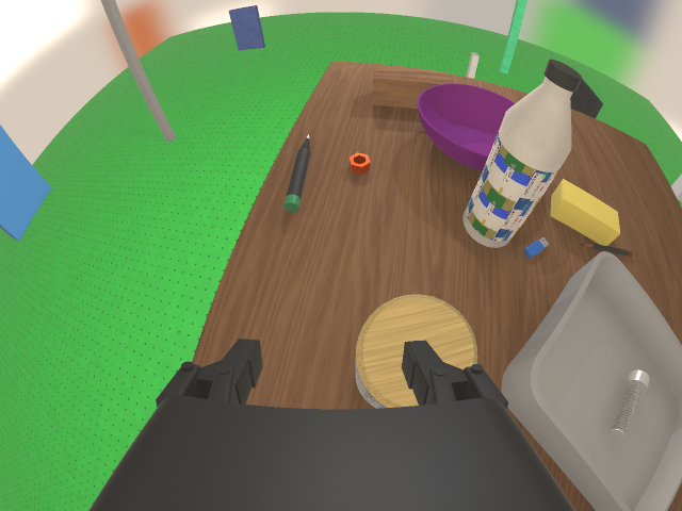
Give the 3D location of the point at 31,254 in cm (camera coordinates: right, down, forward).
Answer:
(-242.2, -0.4, 135.2)

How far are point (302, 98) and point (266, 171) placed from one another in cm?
79.2

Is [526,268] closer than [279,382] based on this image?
No

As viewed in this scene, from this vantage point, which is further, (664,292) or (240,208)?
(240,208)

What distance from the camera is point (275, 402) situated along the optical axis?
9.48 inches

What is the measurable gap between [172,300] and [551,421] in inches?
53.28

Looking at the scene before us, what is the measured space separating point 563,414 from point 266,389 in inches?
11.94

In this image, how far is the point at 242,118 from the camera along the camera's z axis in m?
1.807

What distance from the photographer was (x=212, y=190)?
1.466m

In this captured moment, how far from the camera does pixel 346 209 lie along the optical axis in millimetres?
347

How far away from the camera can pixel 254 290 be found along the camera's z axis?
299 millimetres

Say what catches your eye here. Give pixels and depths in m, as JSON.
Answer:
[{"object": "bowl", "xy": [463, 120], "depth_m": 0.421}, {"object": "bin", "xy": [599, 391], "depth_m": 0.210}, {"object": "bottle", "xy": [523, 159], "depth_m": 0.203}, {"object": "can", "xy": [391, 338], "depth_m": 0.160}, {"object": "block", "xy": [584, 213], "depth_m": 0.291}, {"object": "marker", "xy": [297, 178], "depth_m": 0.352}]

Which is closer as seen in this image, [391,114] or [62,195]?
[391,114]

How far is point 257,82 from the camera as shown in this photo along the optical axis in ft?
6.876

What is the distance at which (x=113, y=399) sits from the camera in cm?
90.9

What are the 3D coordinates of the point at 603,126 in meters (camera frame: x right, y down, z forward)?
(0.658, -0.324, 0.466)

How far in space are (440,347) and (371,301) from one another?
13.5 cm

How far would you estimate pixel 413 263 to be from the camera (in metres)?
0.306
